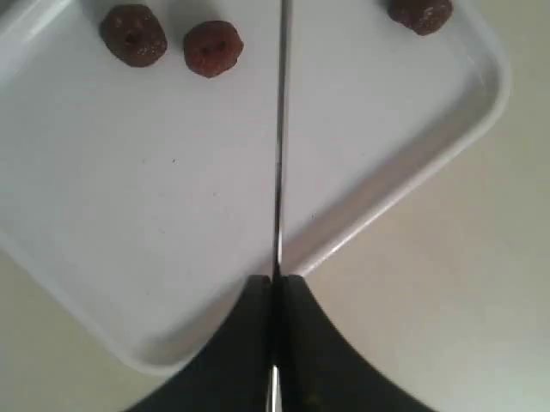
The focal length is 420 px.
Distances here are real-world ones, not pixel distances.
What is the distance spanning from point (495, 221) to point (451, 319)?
0.200ft

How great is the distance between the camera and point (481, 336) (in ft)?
0.810

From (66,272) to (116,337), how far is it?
0.045 metres

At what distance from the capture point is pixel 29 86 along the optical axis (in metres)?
0.211

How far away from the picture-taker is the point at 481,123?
21.7 centimetres

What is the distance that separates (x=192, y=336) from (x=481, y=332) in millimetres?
165

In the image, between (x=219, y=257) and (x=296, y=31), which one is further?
(x=219, y=257)

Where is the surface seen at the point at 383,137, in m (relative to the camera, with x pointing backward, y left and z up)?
(-0.221, -0.057, 0.027)

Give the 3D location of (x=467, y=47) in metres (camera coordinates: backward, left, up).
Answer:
(-0.212, -0.096, 0.070)

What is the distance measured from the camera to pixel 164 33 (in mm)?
202

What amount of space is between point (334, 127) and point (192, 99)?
0.074m

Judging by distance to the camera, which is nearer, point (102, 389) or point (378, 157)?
point (378, 157)

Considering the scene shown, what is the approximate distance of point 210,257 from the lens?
232 mm

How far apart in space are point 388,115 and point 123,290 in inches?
6.72

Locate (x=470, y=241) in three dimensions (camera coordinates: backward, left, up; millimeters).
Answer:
(-236, -109, -29)

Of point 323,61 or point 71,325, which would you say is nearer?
point 323,61

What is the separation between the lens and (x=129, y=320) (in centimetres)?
23.7

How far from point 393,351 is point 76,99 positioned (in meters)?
0.220

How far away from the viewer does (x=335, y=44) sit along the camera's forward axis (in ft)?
0.690

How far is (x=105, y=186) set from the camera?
0.730ft

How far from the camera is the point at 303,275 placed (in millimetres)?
229
